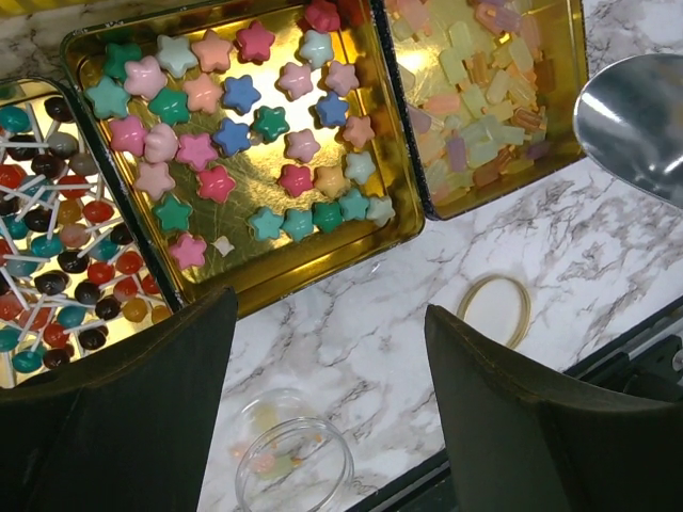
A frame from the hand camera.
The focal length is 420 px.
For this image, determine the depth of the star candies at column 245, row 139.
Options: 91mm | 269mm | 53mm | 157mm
269mm
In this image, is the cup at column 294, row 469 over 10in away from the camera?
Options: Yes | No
Yes
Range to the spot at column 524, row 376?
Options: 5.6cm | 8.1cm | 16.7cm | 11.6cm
8.1cm
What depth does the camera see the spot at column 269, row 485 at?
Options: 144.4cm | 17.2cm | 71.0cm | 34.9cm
34.9cm
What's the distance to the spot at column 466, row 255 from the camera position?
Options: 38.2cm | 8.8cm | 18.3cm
38.2cm
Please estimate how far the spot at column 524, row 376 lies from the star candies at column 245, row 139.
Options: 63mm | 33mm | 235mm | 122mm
235mm
